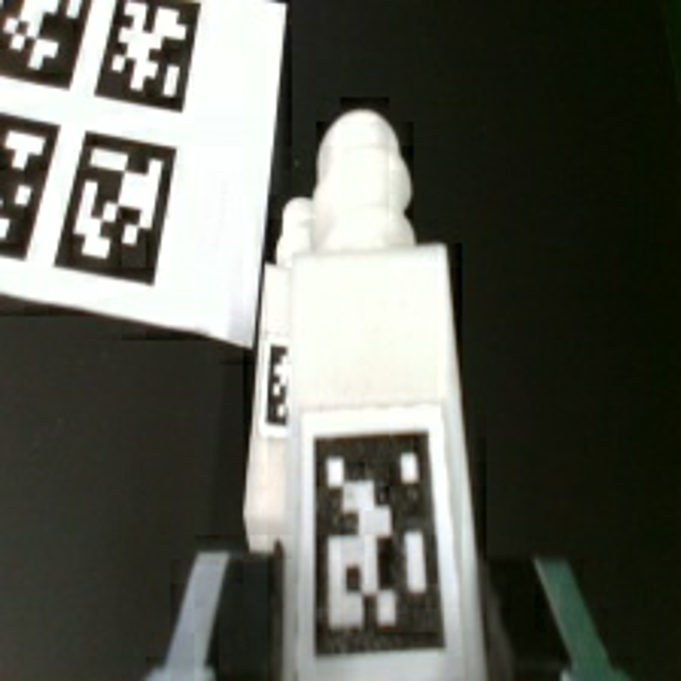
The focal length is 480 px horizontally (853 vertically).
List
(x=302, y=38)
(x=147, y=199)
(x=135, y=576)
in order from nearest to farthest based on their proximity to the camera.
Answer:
1. (x=135, y=576)
2. (x=147, y=199)
3. (x=302, y=38)

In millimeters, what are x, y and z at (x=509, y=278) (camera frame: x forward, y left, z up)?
(253, -86, 17)

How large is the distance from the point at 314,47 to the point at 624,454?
0.20 m

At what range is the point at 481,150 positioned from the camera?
0.901 feet

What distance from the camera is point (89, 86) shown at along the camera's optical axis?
0.26 metres

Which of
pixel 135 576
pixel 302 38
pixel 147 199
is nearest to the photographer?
pixel 135 576

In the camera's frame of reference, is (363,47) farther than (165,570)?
Yes

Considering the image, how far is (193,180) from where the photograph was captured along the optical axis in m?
0.25

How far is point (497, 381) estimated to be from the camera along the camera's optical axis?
236 millimetres

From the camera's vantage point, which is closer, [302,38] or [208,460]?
[208,460]

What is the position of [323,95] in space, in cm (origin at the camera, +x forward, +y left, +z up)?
(27.3, 1.2, 7.7)

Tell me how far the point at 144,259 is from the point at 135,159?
35 millimetres

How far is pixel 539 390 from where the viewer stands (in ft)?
0.78

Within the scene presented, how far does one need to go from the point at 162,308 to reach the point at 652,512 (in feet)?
0.78

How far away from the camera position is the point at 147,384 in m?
0.22

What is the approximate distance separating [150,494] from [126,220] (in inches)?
3.21

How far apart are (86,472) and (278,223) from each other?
0.354 ft

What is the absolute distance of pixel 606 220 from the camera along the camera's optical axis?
0.887 feet

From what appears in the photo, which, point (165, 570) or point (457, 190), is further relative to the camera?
point (457, 190)

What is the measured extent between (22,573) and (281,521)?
10.7 cm

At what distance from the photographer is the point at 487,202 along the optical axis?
0.27m

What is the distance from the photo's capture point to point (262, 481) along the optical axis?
17.9cm

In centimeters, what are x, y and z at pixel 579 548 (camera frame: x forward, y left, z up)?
(21.8, -10.5, -5.4)
